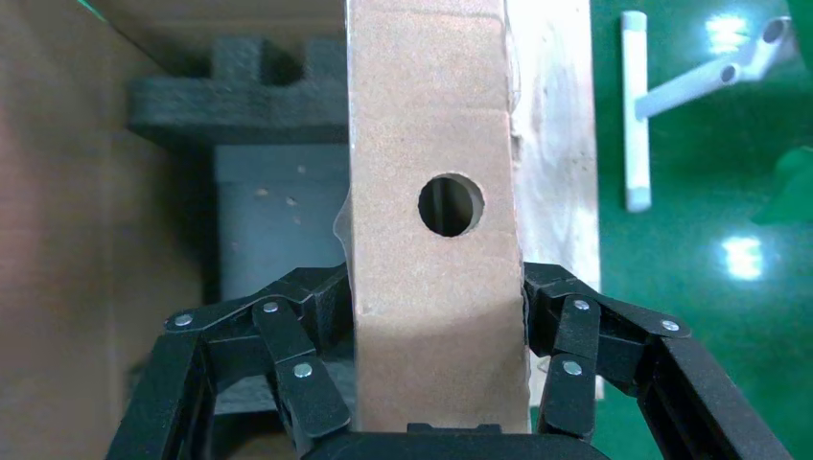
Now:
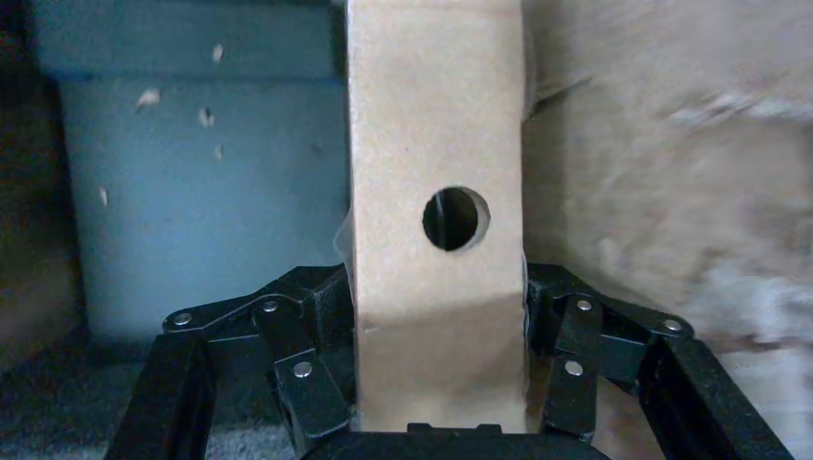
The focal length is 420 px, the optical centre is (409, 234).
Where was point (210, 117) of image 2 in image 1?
[293, 201]
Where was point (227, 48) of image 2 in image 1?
[305, 166]
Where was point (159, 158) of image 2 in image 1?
[264, 224]
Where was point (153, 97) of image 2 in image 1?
[263, 191]
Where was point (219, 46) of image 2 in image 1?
[301, 166]
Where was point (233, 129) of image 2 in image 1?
[305, 209]
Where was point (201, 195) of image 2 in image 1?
[285, 245]
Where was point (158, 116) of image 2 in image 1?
[264, 201]
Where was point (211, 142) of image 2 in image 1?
[293, 215]
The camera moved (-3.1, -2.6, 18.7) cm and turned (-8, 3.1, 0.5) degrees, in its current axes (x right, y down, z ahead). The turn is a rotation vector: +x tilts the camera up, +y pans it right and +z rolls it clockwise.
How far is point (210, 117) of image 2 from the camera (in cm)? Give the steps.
Same point in image 1: (293, 201)
Lens distortion: small
Corrected for the turn = (293, 201) rotated by (8, -3.1, -0.5) degrees = (265, 141)
Parallax in x = 265 - 210 = 55 px
Pixels from centre = 265 - 409 = -144 px
Depth = (focal length · move right - pixels from centre · move ahead) / parallax = (420 · (-3.1) - (-144) · 18.7) / 55 = (-1302 - (-2692.8)) / 55 = 1390.8 / 55 = 25.3 cm
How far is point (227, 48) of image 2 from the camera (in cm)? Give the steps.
Same point in image 1: (305, 166)
Lens distortion: small
Corrected for the turn = (305, 166) rotated by (8, -3.1, -0.5) degrees = (276, 104)
Parallax in y = 104 - 48 = 56 px
Pixels from centre = 104 - 234 = -130 px
Depth = (focal length · move down - pixels from centre · move ahead) / parallax = (420 · (-2.6) - (-130) · 18.7) / 56 = (-1092 - (-2431)) / 56 = 1339 / 56 = 23.9 cm
